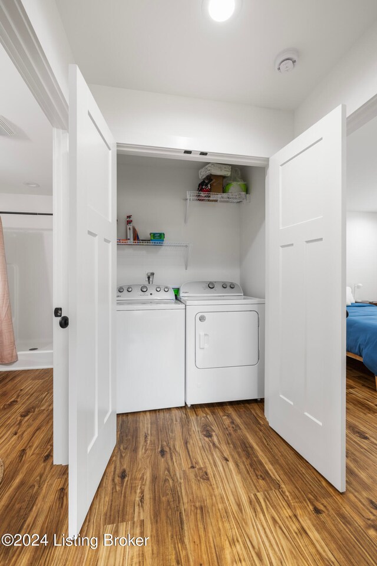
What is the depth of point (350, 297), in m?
4.283
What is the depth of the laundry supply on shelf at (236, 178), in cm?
269.5
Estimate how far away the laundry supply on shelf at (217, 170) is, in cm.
257.6
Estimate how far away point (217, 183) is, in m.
2.641
